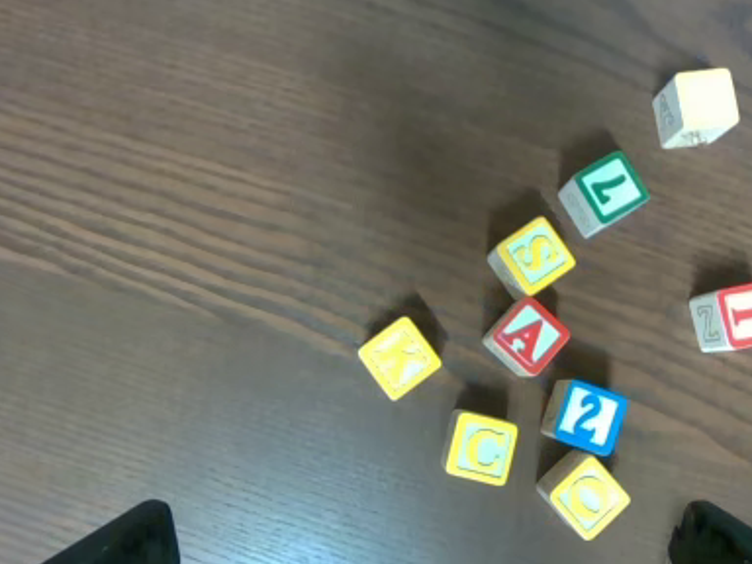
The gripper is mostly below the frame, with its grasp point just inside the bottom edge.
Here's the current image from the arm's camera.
the block seen at (696, 100) relative offset (hand frame)	Right 5.6 in / up 1.1 in / forward 10.7 in.
the yellow cube seen at (400, 359) depth from viewpoint	12.1 in.
the yellow cube seen at (400, 359) sideways distance from gripper	Left 0.3 in.
